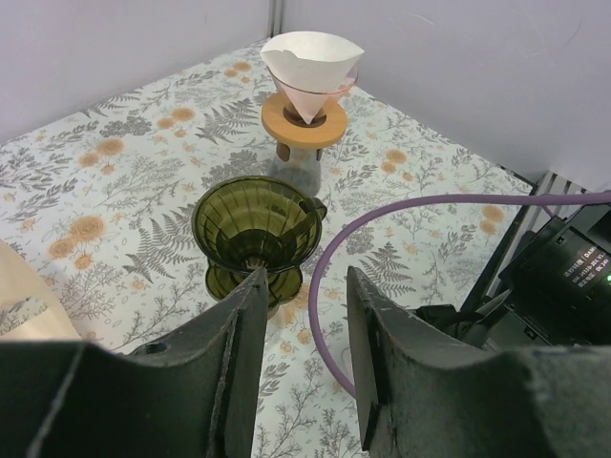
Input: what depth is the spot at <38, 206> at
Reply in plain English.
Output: In this image, the depth of the spot at <38, 206> is roughly 52.8 cm.
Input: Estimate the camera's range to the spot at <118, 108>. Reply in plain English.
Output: The distance from the camera to the spot at <118, 108> is 68.3 cm.
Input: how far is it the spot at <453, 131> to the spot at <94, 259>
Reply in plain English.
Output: The distance of the spot at <453, 131> from the spot at <94, 259> is about 74.7 cm.
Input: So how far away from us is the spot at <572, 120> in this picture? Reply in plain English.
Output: Relative to the camera, the spot at <572, 120> sits at a depth of 68.9 cm.
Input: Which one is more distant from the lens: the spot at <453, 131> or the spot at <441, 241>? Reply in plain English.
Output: Checking the spot at <453, 131> against the spot at <441, 241>, the farther from the camera turns out to be the spot at <453, 131>.
